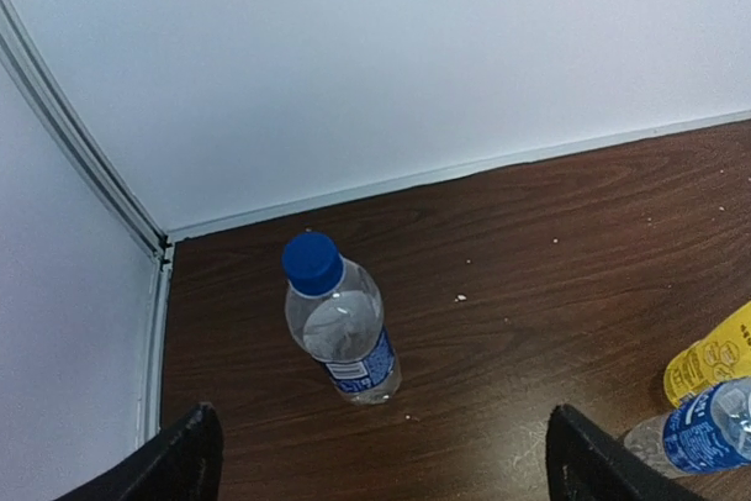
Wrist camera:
Prompt: If the yellow bottle near (729, 353) were reflected across the gripper in the camera view, which side of the gripper would it end up on, left or right?
Response: left

Prompt: Tearing strips off a print of this image starting at its bottom, which of the yellow bottle near (729, 353) or the blue cap near (312, 263) is torn away first?
Response: the yellow bottle

Prompt: If this photo were rotated a quarter turn anticlockwise, which part would the yellow bottle near (729, 353) end up in, top or bottom?
Response: top

